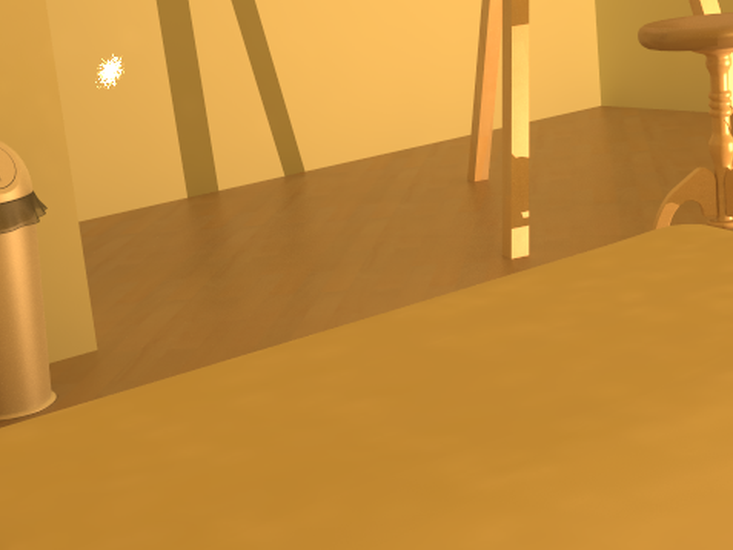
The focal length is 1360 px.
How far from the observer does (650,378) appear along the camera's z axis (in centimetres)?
122

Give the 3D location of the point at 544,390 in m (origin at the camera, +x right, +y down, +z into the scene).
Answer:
(0.16, 0.10, 1.21)

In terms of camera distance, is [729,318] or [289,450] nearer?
[289,450]

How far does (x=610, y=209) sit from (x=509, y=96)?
60 cm

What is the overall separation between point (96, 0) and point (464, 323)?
10.5ft

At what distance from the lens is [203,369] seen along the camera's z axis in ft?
4.48

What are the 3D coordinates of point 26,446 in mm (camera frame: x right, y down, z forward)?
(-300, 151, 1199)

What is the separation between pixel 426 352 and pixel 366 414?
17cm

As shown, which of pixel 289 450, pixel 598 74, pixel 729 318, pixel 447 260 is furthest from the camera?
pixel 598 74

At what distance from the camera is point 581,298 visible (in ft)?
4.84

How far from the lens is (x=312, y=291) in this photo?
3276mm

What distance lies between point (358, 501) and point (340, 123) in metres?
4.02

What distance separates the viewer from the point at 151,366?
2.82m

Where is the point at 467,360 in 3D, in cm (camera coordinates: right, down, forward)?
(10, 8, 132)

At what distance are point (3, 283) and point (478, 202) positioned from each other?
74.2 inches

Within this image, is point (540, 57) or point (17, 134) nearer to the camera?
point (17, 134)

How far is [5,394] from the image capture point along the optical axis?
2569mm

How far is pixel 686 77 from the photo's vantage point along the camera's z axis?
5.35 meters

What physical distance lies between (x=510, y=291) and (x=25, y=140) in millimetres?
1563

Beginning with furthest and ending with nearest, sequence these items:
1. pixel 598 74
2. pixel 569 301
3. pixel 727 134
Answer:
1. pixel 598 74
2. pixel 727 134
3. pixel 569 301

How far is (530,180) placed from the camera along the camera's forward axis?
4.33m

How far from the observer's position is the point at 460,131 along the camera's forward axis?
5.31 meters

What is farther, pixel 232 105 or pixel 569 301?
pixel 232 105
